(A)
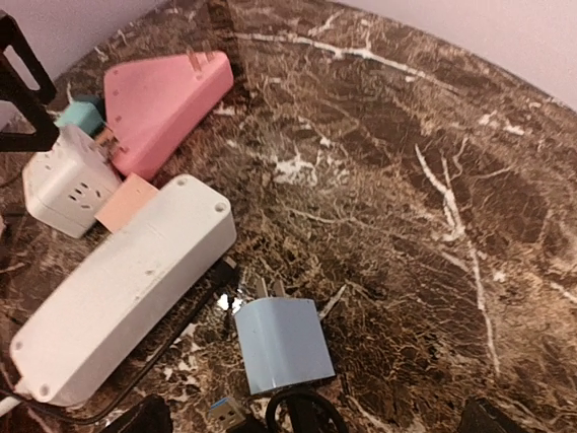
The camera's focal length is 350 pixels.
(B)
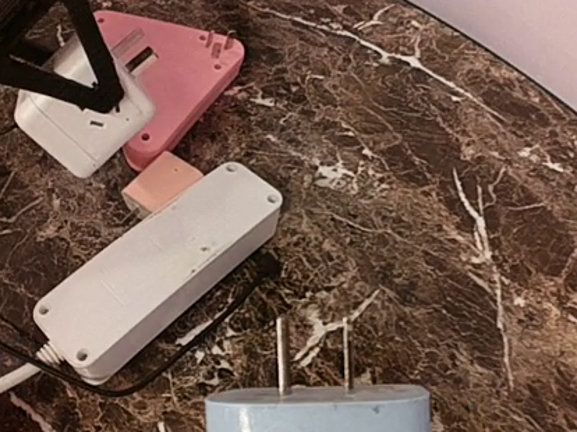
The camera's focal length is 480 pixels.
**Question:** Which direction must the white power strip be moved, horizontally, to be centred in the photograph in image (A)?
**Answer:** right

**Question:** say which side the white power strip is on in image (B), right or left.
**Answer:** left

